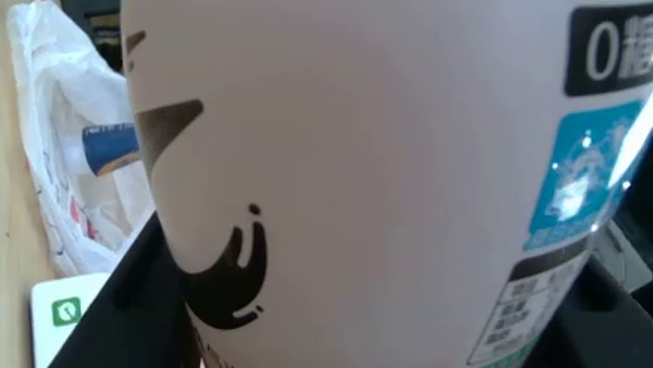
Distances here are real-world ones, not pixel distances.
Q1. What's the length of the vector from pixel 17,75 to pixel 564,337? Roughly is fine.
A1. 42 cm

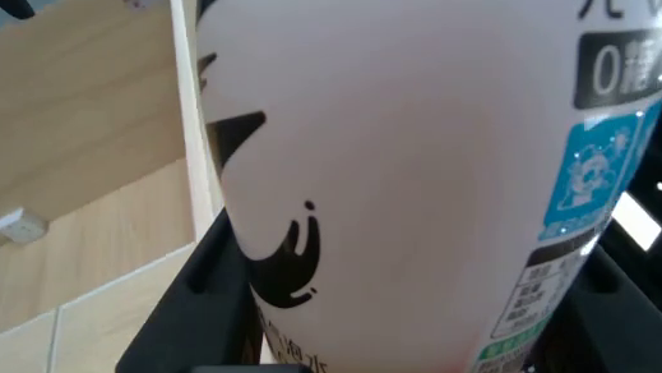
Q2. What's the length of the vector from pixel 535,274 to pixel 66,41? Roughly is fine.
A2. 113 cm

